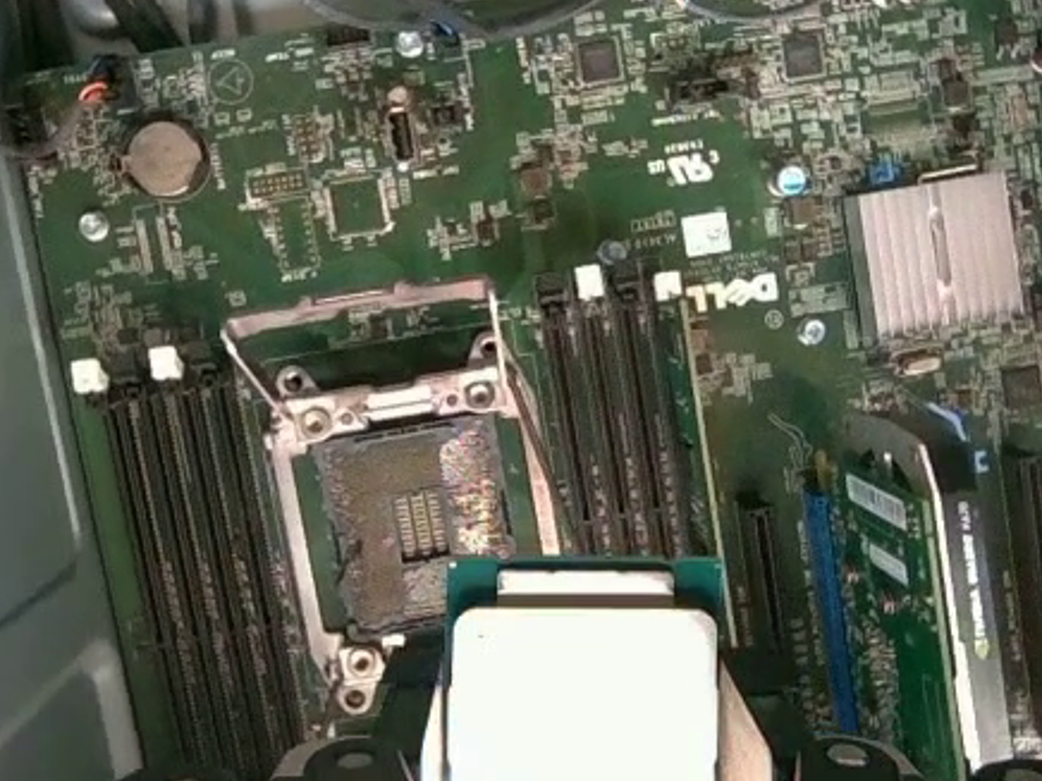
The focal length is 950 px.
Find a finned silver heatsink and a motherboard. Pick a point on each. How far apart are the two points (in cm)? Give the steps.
Finned silver heatsink: pixel (935, 256), depth ≈ 26.9 cm
Motherboard: pixel (644, 280), depth ≈ 26.6 cm
Difference across the image ≈ 8.4 cm
Depth difference = 26.9 − 26.6 = 0.3 cm
Total distance = √(difference across the image² + depth difference²) = √(8.4² + 0.3²) = 8.4 cm
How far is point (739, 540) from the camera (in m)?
0.282
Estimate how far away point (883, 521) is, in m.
0.232
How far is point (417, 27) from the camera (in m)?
0.260
